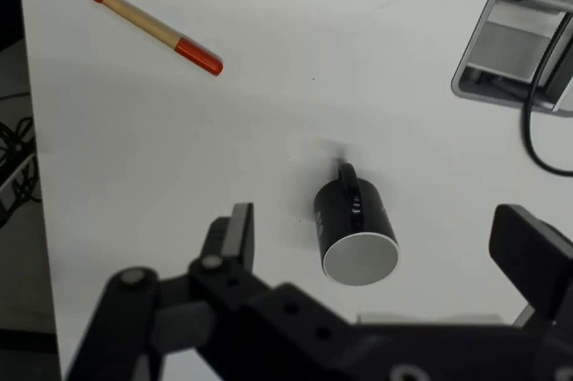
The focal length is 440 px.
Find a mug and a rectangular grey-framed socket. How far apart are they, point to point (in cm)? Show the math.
Mug: at (354, 232), depth ≈ 43.9 cm
Rectangular grey-framed socket: at (514, 29), depth ≈ 43.7 cm
Gap in the image plane ≈ 25.8 cm
Depth gap = 43.9 - 43.7 = 0.2 cm
Total distance = sqrt(gap in the image plane^2 + depth gap^2) = sqrt(25.8^2 + 0.2^2) = 25.8 cm
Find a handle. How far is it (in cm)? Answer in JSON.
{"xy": [347, 174], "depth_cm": 47.4}
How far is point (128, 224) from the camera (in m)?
0.547
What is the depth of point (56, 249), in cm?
56.4
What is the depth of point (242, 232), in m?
0.132
